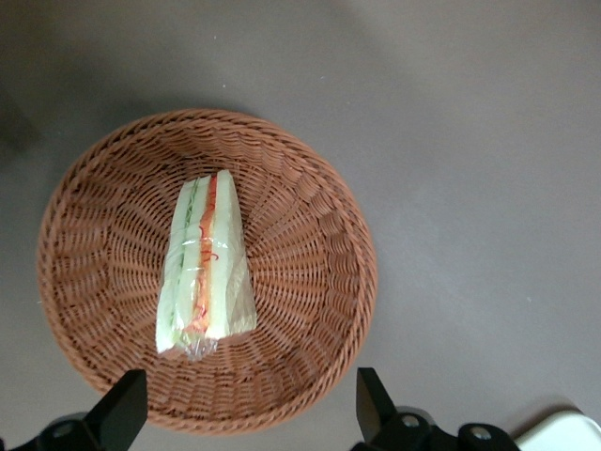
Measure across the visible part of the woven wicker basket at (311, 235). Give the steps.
Real size ≈ 28.6 cm
Edges: (61, 182), (353, 358)
Size in pixels = √((353 - 61)² + (358 - 182)²) = 341 px
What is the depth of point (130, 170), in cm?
32.1
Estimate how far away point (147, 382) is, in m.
0.349
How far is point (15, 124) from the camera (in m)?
0.341
